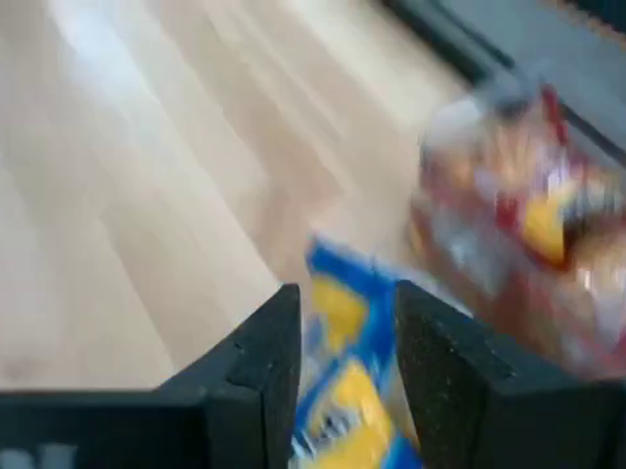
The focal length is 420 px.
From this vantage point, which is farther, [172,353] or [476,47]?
[476,47]

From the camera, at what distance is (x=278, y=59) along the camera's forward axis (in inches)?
17.64

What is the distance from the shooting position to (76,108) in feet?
1.28

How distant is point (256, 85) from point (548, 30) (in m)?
0.36

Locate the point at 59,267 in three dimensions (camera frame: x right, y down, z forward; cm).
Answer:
(-19.2, 2.5, 31.4)

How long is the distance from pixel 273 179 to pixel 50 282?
191mm

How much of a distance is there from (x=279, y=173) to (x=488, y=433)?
0.33 meters

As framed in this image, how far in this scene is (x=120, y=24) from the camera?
453mm

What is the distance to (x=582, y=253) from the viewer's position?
25.3 centimetres

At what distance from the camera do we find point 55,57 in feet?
1.38

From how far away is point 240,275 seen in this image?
32.5 centimetres

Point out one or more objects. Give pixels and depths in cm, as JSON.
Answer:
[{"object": "dark red packets", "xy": [567, 261], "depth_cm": 25.4}, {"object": "blue-and-yellow packet", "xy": [343, 341], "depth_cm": 23.0}]

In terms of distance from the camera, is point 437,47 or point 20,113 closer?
point 20,113

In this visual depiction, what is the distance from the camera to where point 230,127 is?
0.40 m

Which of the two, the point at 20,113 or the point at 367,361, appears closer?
the point at 367,361

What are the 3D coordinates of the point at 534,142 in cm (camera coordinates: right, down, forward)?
(14.7, -6.1, 28.2)

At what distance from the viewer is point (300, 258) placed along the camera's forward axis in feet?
1.10

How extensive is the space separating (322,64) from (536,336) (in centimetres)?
33.1
